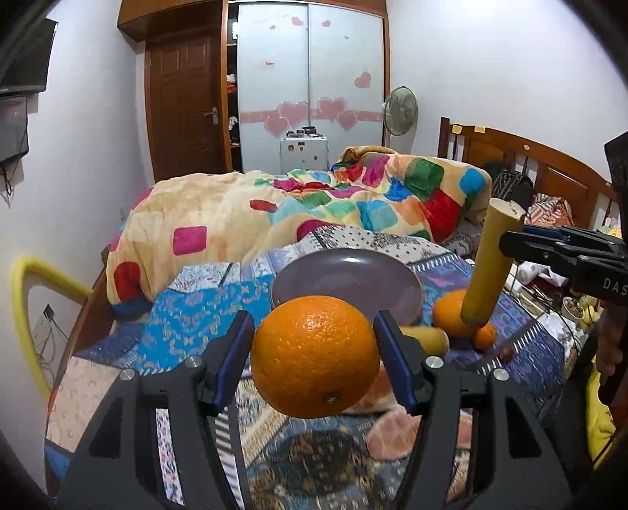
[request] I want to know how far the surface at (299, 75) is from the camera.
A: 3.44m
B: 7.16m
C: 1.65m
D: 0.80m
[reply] C
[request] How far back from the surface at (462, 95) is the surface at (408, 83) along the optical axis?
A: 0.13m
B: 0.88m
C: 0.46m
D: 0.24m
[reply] C
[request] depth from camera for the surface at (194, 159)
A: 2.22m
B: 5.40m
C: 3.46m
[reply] A
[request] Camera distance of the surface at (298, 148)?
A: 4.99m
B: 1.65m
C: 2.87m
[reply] B
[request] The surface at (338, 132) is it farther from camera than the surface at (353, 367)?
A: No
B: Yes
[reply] B
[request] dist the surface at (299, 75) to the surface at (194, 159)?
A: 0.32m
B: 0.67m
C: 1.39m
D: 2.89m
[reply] C
